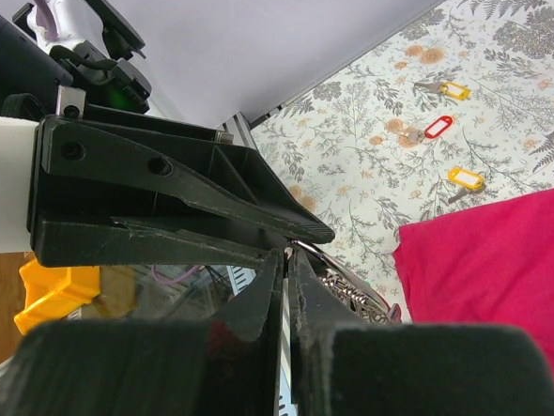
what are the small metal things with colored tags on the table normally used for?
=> they're keys, used for opening locks.
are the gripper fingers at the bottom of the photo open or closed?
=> they look closed, with their tips together around a metal object.
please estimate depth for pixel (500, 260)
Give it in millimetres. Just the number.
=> 413
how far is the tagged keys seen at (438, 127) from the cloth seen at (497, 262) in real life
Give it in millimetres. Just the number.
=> 240
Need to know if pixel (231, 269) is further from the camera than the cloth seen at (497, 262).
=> yes
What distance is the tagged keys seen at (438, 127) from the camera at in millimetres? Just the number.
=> 561
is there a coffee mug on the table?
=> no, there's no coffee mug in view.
